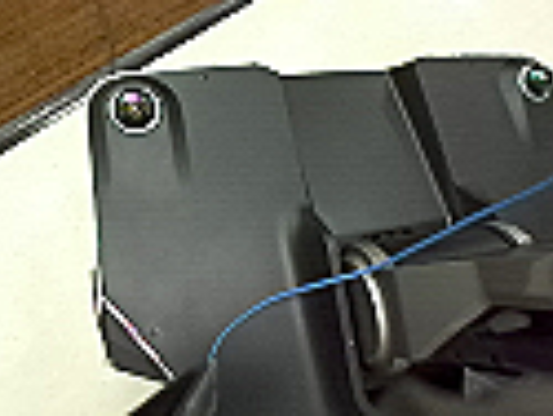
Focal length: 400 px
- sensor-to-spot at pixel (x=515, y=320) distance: 29.5 cm
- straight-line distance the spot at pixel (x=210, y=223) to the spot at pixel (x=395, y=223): 22.5 cm
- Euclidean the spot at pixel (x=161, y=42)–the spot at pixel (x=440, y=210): 59.2 cm
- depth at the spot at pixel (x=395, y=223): 49.0 cm
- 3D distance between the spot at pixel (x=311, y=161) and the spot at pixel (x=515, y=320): 28.1 cm
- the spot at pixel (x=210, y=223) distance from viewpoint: 42.3 cm
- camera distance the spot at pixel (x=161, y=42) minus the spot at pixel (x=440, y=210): 25.5 cm
